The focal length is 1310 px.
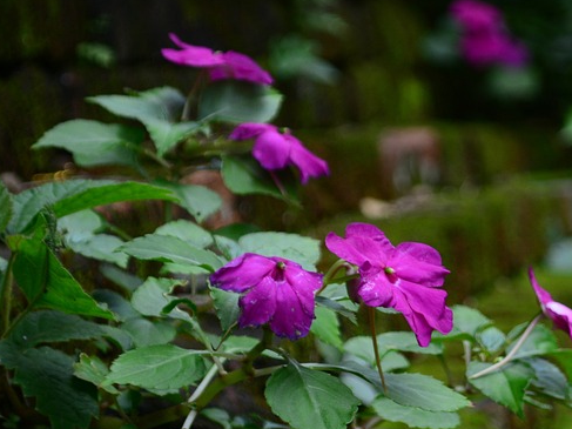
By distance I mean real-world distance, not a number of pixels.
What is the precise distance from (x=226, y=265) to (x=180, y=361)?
0.31ft

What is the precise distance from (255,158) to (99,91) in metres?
0.71

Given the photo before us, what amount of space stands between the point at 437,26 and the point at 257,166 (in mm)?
2267

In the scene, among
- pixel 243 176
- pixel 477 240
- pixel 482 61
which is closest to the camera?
pixel 243 176

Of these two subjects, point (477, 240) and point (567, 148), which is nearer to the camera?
point (477, 240)

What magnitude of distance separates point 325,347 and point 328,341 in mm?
104

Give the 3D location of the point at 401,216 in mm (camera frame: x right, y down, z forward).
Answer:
(207, 4, 2354)

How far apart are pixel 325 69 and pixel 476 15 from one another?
3.05ft

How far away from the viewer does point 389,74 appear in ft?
10.5

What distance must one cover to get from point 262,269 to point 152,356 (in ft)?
0.38

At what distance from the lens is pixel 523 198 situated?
110 inches

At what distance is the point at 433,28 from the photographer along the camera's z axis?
11.7ft

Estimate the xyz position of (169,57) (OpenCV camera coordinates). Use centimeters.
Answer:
(-12, -16, 135)

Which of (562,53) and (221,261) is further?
(562,53)

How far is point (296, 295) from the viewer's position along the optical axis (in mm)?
1072

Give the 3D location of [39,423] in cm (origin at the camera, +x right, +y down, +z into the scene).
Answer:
(-23, 20, 126)

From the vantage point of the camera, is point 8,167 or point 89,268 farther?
point 8,167

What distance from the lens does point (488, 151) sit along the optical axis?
320 centimetres

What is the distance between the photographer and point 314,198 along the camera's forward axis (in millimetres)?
2187

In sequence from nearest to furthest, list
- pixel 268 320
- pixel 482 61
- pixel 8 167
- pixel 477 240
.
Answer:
pixel 268 320
pixel 8 167
pixel 477 240
pixel 482 61

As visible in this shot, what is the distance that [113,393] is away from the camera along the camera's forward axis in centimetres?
116

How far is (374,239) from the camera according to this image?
3.69 ft

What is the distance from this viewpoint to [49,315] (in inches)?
46.1
